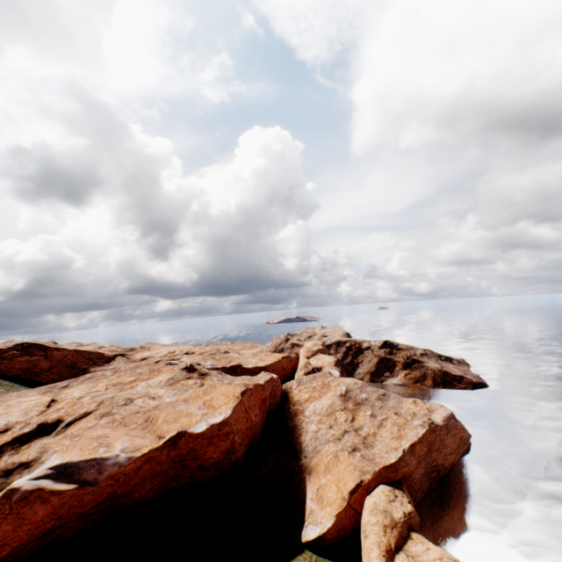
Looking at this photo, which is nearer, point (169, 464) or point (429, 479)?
point (169, 464)

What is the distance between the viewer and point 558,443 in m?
38.0

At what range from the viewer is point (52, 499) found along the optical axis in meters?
18.6

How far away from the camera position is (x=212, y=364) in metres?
58.2

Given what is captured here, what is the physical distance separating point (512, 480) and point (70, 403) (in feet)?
167

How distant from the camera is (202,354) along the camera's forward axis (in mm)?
69312

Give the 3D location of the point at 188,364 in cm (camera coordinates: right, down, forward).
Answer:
(-1607, 1455, 4875)

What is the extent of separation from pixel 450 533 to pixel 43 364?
226ft

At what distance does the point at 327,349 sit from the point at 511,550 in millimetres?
53798

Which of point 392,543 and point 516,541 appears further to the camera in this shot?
point 516,541

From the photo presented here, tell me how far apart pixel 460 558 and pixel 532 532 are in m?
7.83

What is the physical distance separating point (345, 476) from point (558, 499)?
73.4 ft

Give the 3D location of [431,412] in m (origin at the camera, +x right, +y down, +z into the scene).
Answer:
(18.09, 15.77, 33.75)

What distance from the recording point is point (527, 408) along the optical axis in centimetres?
4878

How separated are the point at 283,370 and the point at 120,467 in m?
43.6

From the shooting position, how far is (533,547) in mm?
23719

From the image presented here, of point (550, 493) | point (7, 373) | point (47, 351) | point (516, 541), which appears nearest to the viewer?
point (516, 541)

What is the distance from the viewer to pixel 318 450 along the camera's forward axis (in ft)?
108

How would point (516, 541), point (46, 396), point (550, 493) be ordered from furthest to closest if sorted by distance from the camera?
point (46, 396), point (550, 493), point (516, 541)

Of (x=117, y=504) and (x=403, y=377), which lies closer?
(x=117, y=504)

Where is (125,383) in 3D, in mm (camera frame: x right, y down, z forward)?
(-25880, 16986, 46656)

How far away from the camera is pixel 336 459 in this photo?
1160 inches

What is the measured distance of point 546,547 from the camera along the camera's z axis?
2364cm
